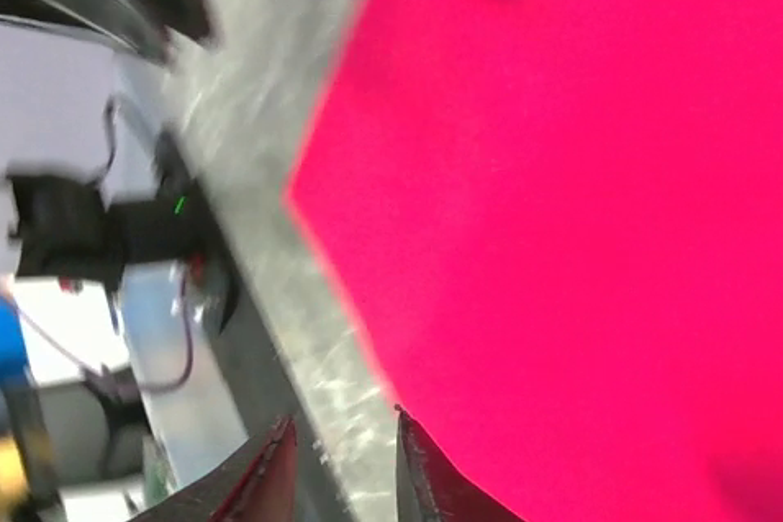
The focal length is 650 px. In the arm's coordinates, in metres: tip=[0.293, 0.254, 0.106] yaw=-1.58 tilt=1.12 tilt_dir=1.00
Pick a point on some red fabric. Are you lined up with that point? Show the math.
Red fabric: pixel (585, 192)
Going straight down, the gripper lands at: (619, 357)
Offset right in the image ≈ -0.019 m
Offset up in the image ≈ 0.047 m
Image right, in the arm's axes = (cos(yaw), sin(yaw)) = (cos(-1.58), sin(-1.58)) = (-0.009, -1.000)
Image up, in the arm's axes = (-sin(yaw), cos(yaw)) = (1.000, -0.009)
Move = offset right * image right + offset up * image up = -0.019 * (-0.009, -1.000) + 0.047 * (1.000, -0.009) = (0.047, 0.019) m
New position = tip + move = (0.293, 0.254) + (0.047, 0.019) = (0.340, 0.273) m
Length of the move = sqrt(0.047^2 + 0.019^2) = 0.051 m
Lined up (within 0.02 m)? 0.051 >= 0.02, so no
